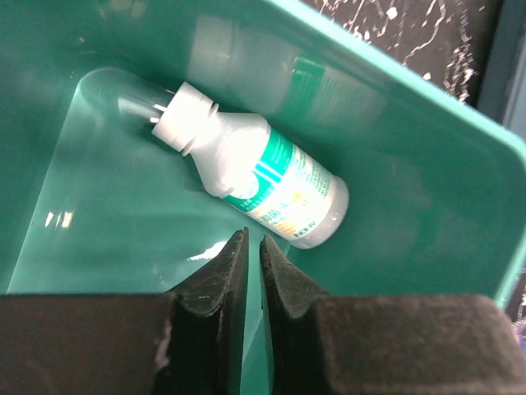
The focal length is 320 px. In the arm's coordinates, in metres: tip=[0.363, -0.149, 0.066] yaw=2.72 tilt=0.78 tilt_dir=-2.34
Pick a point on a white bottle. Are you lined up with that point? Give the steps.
White bottle: pixel (261, 182)
Spot straight below the gripper: (229, 220)
Gap right in the image ≈ 0.004 m
Gap up in the image ≈ 0.027 m
Image right, in the arm's axes = (cos(yaw), sin(yaw)) = (cos(2.72), sin(2.72)) = (-0.912, 0.409)
Image up, in the arm's axes = (-sin(yaw), cos(yaw)) = (-0.409, -0.912)
Move = gap right · image right + gap up · image up = 0.004 · (-0.912, 0.409) + 0.027 · (-0.409, -0.912) = (-0.015, -0.023) m
Goal = tip + move = (0.363, -0.149) + (-0.015, -0.023) = (0.348, -0.172) m
Distance to move = √((-0.015)² + (-0.023)²) = 0.027 m
Lined up (within 0.02 m)? 0.027 ≥ 0.02, so no
